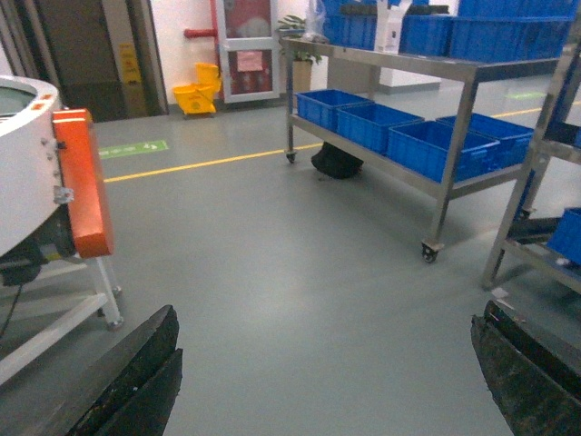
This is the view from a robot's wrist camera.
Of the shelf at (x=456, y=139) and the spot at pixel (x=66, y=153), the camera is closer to the spot at pixel (x=66, y=153).
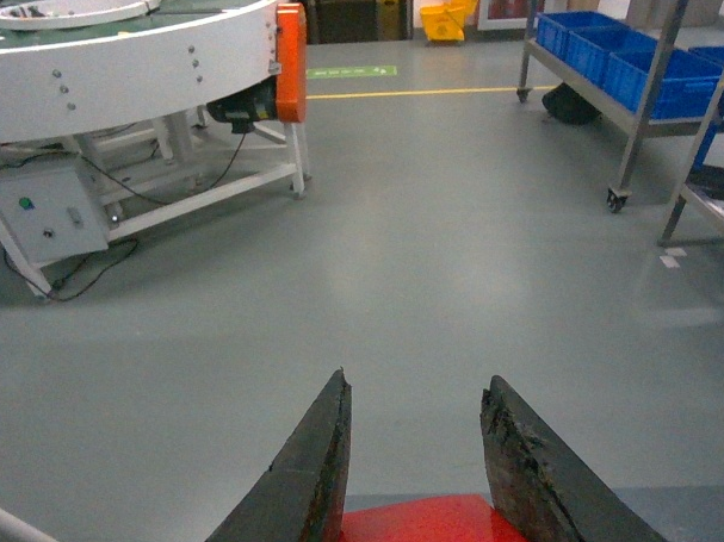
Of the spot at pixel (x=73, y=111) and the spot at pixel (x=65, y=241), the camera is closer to the spot at pixel (x=73, y=111).
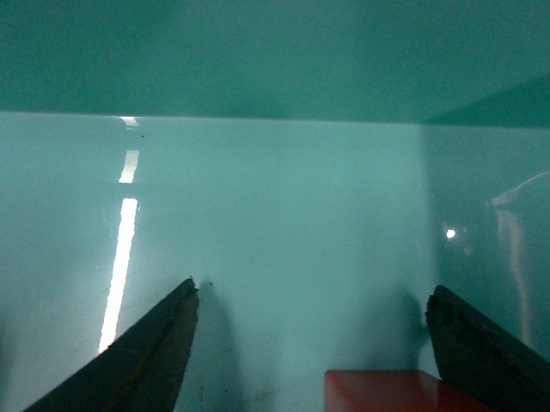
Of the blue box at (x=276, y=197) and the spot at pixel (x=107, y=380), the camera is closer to the spot at pixel (x=107, y=380).
